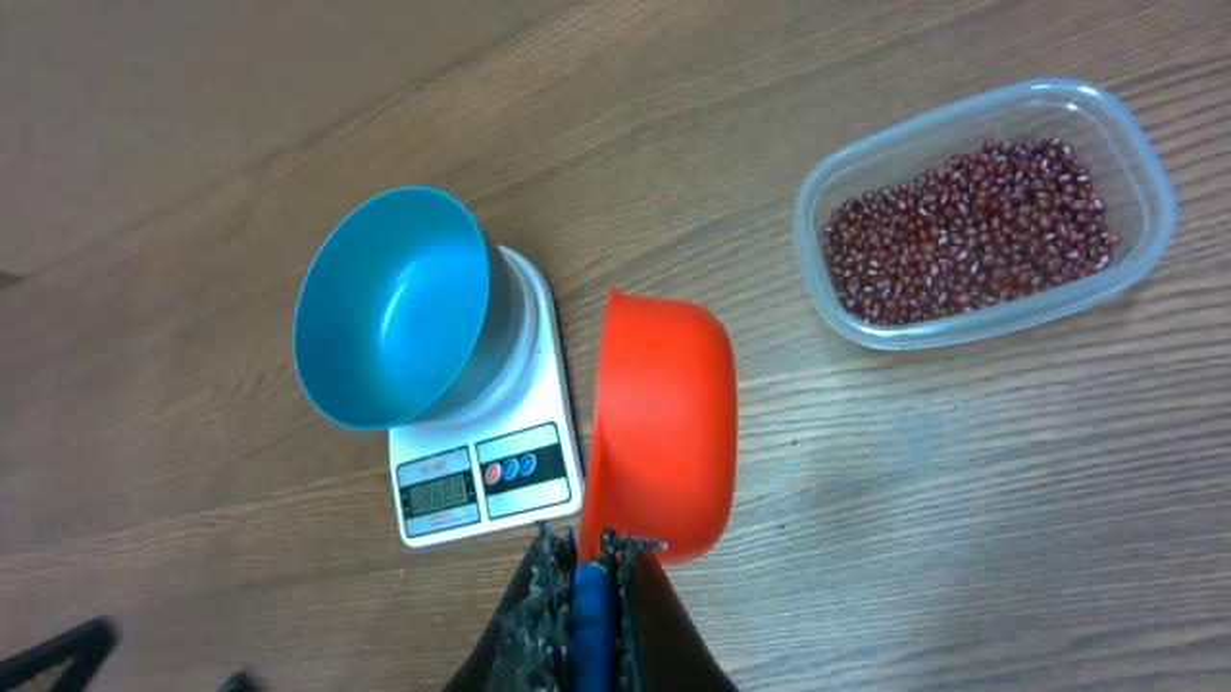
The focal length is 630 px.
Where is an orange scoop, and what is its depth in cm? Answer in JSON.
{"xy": [660, 479], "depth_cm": 11.3}
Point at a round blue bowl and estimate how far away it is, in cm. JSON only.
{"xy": [404, 310], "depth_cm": 48.5}
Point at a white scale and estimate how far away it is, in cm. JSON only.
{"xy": [485, 464], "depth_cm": 44.7}
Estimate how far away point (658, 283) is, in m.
0.45
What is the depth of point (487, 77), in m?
0.58
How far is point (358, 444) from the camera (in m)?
0.53
